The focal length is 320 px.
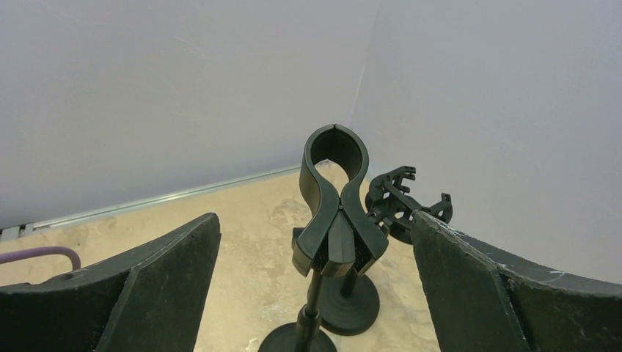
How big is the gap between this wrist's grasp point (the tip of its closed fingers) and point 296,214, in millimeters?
466

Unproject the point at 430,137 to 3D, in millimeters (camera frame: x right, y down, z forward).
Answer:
(207, -78, 578)

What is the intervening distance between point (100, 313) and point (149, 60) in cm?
51.7

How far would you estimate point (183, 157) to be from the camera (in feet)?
2.038

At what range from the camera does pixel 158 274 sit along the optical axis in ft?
0.306

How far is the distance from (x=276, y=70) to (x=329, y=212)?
0.475m

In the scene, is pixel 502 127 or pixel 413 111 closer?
pixel 502 127

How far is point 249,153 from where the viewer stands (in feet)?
2.269

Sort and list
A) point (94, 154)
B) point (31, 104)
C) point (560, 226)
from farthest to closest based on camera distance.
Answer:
1. point (94, 154)
2. point (31, 104)
3. point (560, 226)

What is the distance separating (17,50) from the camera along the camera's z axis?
1.344 ft

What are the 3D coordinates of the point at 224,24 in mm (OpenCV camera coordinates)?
(-148, -249, 505)

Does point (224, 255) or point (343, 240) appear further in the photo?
point (224, 255)

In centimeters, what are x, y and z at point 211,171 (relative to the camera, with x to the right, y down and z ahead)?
(-22.3, -1.9, 67.3)

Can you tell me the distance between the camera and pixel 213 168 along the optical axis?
67.2 centimetres

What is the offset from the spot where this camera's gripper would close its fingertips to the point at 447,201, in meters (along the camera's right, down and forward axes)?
(0.156, -0.001, 0.226)

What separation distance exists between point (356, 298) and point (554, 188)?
1.015 ft

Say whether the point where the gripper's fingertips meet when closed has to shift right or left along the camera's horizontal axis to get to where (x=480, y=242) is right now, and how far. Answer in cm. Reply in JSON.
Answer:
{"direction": "right", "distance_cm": 5.5}

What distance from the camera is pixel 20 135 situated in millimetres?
471

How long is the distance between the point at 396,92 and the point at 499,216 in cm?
29.5

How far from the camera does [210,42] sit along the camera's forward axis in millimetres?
513

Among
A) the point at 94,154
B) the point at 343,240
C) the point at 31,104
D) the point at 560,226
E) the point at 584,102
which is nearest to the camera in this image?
the point at 343,240

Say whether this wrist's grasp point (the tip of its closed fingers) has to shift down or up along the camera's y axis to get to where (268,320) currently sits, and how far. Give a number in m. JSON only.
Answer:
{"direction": "down", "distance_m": 0.173}

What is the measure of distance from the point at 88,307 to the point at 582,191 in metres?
0.493

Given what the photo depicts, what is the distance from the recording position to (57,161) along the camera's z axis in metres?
0.517

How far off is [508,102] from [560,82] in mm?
66

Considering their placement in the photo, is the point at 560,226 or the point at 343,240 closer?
the point at 343,240

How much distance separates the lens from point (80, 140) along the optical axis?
0.513m
